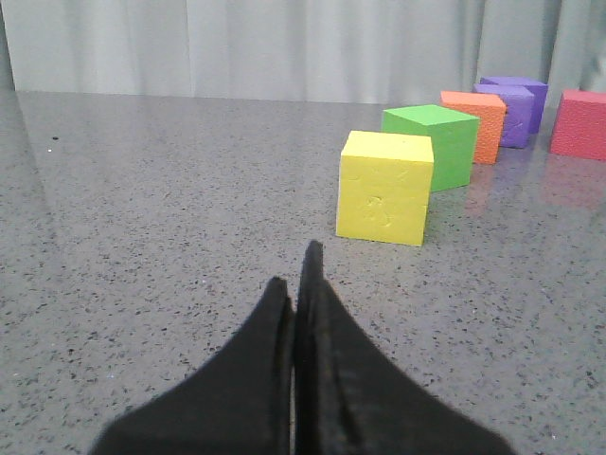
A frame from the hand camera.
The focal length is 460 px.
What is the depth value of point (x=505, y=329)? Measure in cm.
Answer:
around 24.3 centimetres
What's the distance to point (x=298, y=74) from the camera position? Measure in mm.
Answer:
around 736 millimetres
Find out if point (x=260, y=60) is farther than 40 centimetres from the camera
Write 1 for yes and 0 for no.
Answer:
1
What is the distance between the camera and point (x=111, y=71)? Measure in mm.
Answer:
around 750 millimetres
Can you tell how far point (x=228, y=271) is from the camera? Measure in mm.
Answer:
around 287 millimetres
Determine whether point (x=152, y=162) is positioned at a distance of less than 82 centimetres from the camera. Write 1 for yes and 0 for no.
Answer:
1
